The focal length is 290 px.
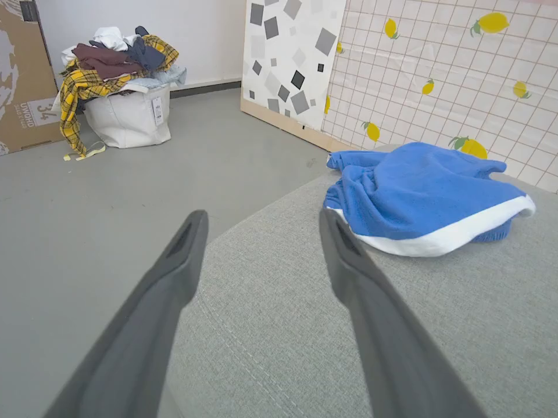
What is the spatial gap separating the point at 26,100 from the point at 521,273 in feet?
4.911

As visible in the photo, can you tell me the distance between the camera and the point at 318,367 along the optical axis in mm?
214

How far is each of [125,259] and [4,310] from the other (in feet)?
0.916

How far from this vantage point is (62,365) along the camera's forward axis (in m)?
0.519

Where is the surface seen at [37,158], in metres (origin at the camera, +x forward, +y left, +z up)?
(1.084, 1.023, 0.215)

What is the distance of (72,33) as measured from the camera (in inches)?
46.34

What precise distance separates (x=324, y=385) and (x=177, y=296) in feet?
0.563

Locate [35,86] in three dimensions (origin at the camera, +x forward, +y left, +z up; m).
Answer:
(0.983, 0.952, 0.483)

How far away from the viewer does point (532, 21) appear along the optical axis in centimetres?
71.2

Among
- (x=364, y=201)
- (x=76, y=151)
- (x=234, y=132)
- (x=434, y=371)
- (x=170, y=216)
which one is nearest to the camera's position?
(x=434, y=371)

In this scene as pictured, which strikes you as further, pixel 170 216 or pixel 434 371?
pixel 170 216

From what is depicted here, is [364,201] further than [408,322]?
Yes

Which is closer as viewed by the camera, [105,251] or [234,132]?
[105,251]

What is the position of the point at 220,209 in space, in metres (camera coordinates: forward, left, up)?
(0.933, 0.196, -0.001)

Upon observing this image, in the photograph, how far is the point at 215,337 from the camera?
8.81 inches

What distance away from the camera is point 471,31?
2.622 ft

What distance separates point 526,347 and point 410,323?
0.796 feet

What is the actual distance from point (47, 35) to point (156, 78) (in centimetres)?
58.4

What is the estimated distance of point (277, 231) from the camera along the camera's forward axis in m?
0.323

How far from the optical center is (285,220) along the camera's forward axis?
339 mm

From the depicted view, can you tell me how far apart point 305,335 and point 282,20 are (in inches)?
51.16

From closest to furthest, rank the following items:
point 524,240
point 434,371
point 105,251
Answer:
point 434,371
point 524,240
point 105,251

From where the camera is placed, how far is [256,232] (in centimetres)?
32.1
